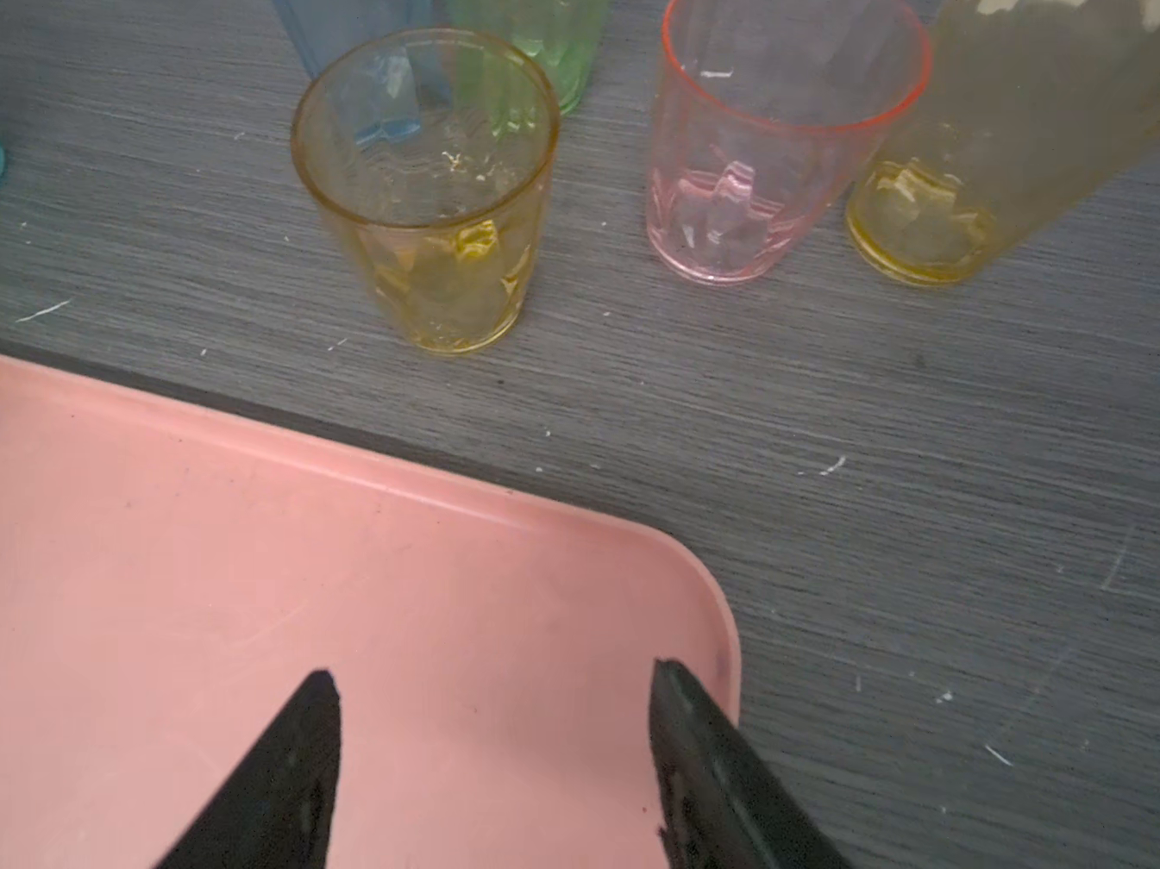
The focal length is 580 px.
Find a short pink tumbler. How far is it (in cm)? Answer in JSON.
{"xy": [782, 152], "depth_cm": 18.2}
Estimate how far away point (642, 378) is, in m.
0.238
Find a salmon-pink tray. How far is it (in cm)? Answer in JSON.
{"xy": [28, 672], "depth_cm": 19.7}
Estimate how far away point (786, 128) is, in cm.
17.3
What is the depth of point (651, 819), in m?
0.170
